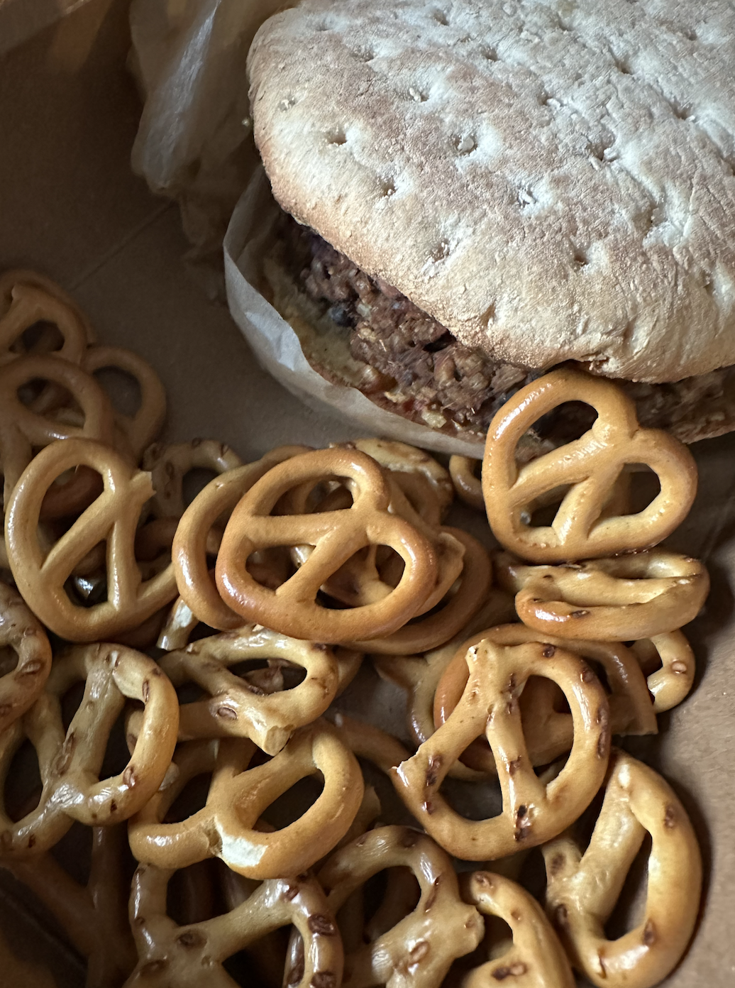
In the real world, how long is the pale pretzel at pixel (249, 804)? Tell me briefly.
Estimated 46 mm.

